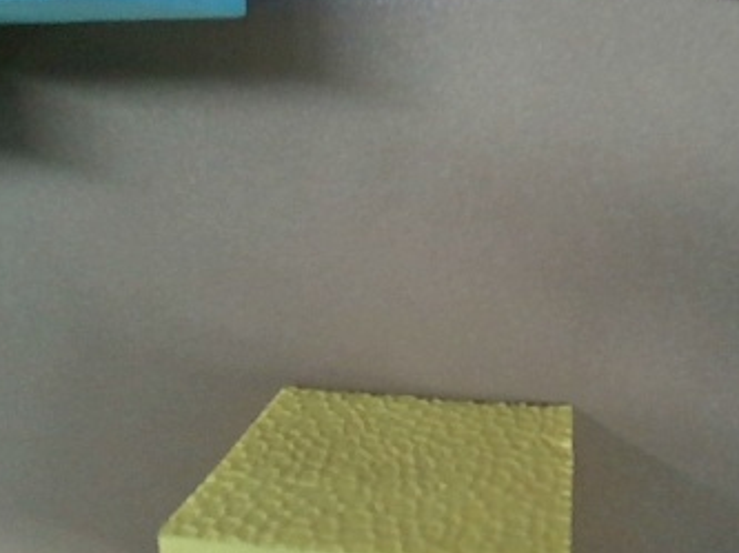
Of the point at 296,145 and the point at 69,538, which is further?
the point at 69,538

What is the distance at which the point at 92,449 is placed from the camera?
0.647ft

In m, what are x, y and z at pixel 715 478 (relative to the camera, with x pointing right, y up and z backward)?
(0.069, -0.040, -0.164)

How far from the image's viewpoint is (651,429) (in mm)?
165

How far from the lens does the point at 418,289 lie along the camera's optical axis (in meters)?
0.170

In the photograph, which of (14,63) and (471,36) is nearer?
(471,36)

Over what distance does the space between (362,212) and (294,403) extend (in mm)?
40

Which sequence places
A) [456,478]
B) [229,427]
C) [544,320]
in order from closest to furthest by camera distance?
1. [456,478]
2. [544,320]
3. [229,427]

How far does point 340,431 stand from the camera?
0.160 m

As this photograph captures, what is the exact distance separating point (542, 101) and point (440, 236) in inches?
1.23

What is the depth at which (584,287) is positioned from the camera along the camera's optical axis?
0.532ft

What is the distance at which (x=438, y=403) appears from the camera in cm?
17.3

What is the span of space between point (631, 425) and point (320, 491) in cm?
6.6

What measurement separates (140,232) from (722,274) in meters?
0.115

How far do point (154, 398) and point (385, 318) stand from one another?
5.6cm

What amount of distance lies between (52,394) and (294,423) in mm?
65

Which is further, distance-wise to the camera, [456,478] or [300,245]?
[300,245]

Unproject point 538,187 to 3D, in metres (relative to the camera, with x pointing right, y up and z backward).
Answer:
(0.031, 0.016, -0.160)

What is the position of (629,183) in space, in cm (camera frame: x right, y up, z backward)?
(4.7, 1.7, -15.6)

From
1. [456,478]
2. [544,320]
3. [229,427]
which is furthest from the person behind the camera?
[229,427]

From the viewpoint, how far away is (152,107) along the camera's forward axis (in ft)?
0.572

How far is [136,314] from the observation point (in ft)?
0.610

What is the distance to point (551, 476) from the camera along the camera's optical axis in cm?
14.3
